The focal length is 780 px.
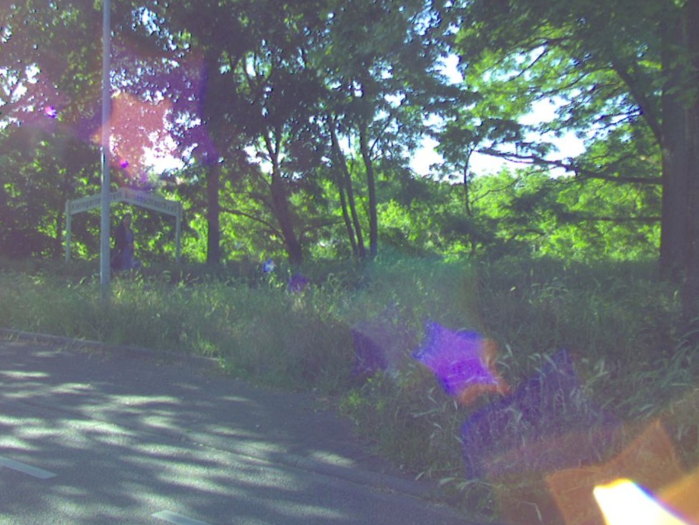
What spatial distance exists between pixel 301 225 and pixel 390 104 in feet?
19.9

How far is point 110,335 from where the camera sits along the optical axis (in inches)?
363

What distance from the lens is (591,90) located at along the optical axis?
2588 cm

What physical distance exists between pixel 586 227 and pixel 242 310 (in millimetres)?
20309

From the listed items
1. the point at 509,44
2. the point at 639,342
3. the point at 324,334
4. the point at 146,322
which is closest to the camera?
the point at 639,342

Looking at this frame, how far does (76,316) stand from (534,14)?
6.46 meters

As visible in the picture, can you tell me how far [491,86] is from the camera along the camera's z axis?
28892 millimetres

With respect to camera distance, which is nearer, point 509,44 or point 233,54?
point 509,44

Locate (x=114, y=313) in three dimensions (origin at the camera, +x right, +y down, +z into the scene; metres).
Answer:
(-2.86, 0.63, 9.27)

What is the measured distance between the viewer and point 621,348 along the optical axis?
6137 millimetres

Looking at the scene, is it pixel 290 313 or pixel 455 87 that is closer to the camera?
pixel 290 313

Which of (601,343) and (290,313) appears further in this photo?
(290,313)

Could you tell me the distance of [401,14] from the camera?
478 cm

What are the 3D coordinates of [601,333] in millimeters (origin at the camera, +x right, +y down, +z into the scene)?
(1781, 482, 6152)

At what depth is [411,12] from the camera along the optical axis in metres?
4.75

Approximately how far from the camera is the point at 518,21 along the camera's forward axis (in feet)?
27.6

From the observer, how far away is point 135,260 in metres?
15.2

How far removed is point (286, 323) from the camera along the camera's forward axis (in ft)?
26.7

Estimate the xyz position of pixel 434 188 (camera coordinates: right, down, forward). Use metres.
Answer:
(2.63, -2.33, 25.75)

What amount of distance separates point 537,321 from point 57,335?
6036 mm

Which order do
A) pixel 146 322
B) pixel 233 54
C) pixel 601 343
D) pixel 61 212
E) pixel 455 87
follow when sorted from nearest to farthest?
pixel 601 343 → pixel 146 322 → pixel 233 54 → pixel 455 87 → pixel 61 212

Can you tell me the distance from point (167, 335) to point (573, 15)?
5.81 meters

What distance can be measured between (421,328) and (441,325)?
3.79 feet
